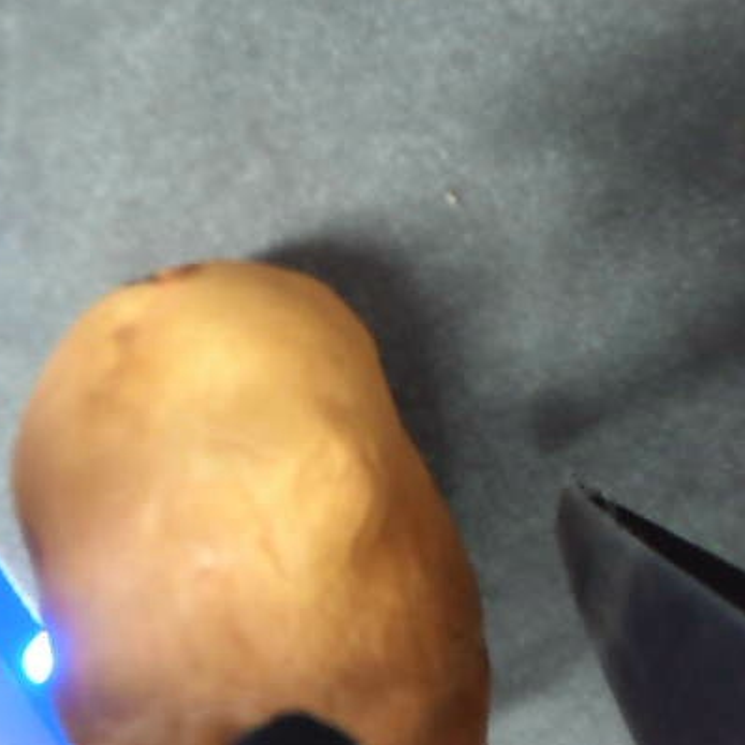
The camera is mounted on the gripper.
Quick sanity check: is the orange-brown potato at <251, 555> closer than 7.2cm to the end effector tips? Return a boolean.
True

